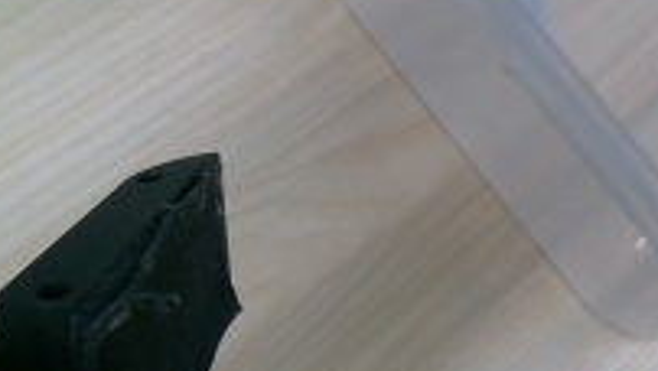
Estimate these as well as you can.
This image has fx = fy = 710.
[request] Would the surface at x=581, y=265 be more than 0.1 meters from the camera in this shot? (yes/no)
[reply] yes
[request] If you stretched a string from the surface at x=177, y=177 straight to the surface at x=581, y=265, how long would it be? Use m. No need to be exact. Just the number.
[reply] 0.16
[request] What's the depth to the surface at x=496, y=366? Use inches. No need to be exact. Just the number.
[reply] 8
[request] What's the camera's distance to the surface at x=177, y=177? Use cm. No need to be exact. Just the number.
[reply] 9
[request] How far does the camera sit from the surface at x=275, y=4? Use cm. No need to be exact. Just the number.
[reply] 24
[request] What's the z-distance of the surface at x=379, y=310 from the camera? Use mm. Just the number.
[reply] 215
